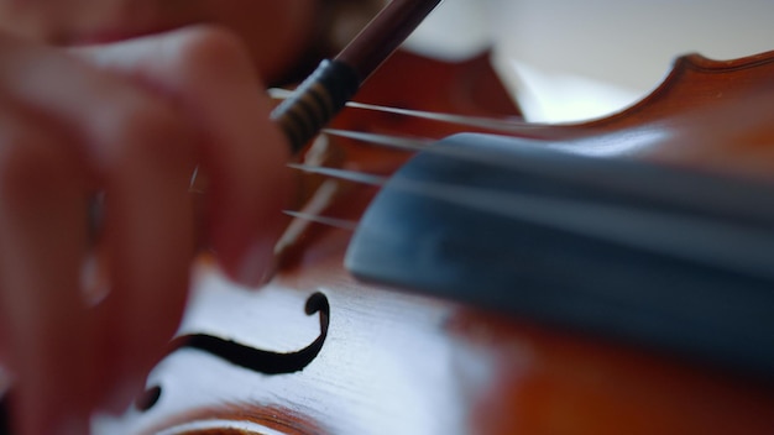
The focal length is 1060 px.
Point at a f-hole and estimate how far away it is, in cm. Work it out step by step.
Location: (252, 354)
Edge pixels: (139, 401), (327, 329)
Size in pixels = sqrt((327 - 139)^2 + (401 - 329)^2) = 201 px
Actual size ≈ 6.0 cm
Distance from the camera = focal length * actual size / size in pixels = 1060 * 6.0 / 201 = 31.6 cm
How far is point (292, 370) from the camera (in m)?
0.300
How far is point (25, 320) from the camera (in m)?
0.228
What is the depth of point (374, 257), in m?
0.280
